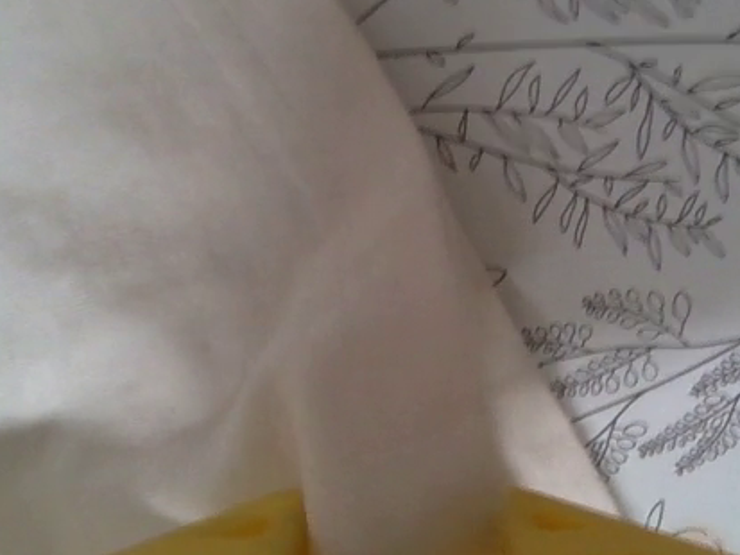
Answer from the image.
distance from camera to the spot at pixel (466, 339) ... 4.2 in
sensor-to-spot at pixel (662, 145) distance ... 4.2 in
estimated depth of the spot at pixel (108, 140) ... 4.3 in
camera depth of the spot at pixel (2, 119) ... 4.4 in
est. distance the spot at pixel (466, 339) to the spot at pixel (2, 119) ... 3.2 in
distance from camera to the spot at pixel (413, 255) ... 4.1 in
the spot at pixel (558, 443) observed depth ... 4.6 in
